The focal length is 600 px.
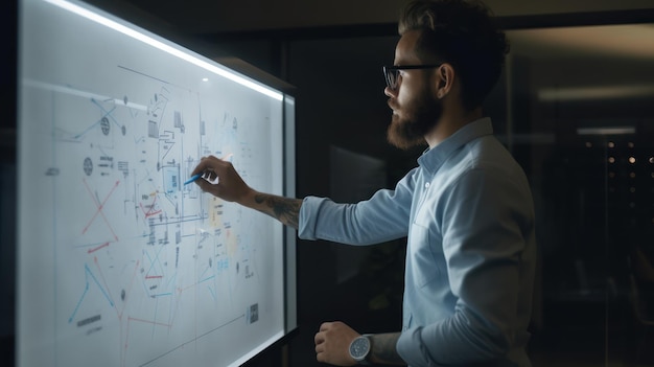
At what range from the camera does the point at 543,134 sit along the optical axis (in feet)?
9.14

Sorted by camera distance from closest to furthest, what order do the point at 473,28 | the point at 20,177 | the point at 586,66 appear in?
the point at 20,177 < the point at 473,28 < the point at 586,66

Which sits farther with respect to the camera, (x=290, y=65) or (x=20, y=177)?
(x=290, y=65)

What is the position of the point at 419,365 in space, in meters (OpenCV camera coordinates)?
(0.20, 0.40, 1.31)

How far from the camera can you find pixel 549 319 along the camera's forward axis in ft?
9.22

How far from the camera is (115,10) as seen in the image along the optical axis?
1.20m

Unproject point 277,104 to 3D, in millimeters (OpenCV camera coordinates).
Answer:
(-185, -296, 2230)

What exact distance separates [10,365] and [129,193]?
1.47 feet

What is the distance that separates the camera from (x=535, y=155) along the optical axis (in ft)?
9.16

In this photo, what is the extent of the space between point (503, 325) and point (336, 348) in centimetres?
39

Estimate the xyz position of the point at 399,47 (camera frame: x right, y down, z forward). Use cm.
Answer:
(19, -35, 153)

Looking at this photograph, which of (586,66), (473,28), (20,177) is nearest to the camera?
(20,177)

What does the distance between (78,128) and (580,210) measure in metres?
2.35

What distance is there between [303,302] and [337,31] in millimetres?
1346

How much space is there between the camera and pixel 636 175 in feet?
9.00

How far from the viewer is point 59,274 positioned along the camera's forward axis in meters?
1.07

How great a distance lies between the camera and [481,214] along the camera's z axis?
48.1 inches

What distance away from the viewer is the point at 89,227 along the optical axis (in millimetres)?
1158

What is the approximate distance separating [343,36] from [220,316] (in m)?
1.61

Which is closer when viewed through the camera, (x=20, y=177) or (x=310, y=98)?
(x=20, y=177)

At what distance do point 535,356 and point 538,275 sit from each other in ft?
1.26

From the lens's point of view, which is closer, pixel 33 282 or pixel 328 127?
pixel 33 282

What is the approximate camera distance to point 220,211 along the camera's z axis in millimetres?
1765
